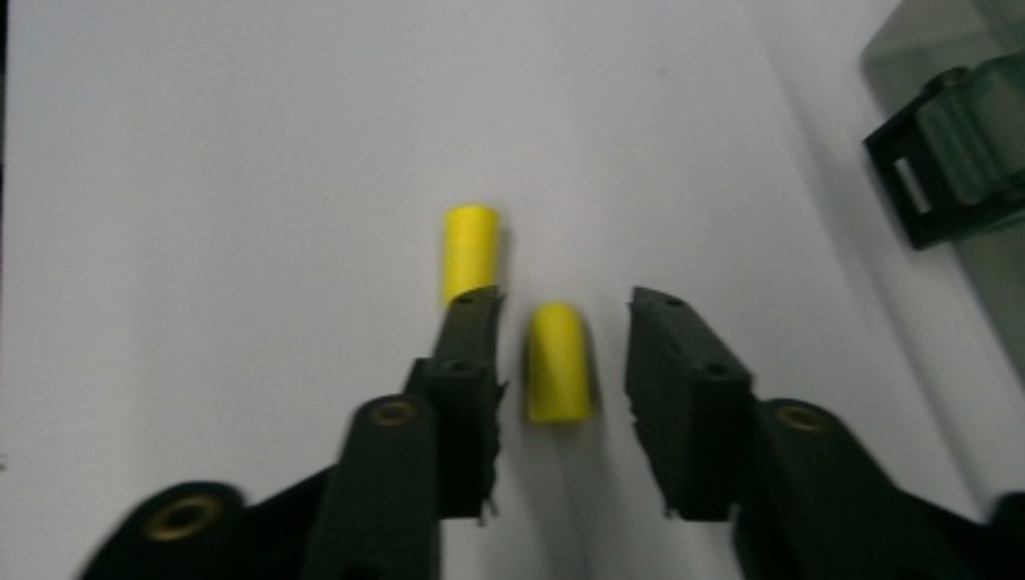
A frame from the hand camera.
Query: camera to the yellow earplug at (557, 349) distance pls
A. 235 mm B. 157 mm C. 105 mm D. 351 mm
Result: C. 105 mm
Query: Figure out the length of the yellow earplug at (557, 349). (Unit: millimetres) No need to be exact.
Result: 24 mm.
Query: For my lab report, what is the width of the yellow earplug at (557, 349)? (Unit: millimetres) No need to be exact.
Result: 12 mm.
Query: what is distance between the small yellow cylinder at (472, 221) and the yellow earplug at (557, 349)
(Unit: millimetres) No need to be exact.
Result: 32 mm.
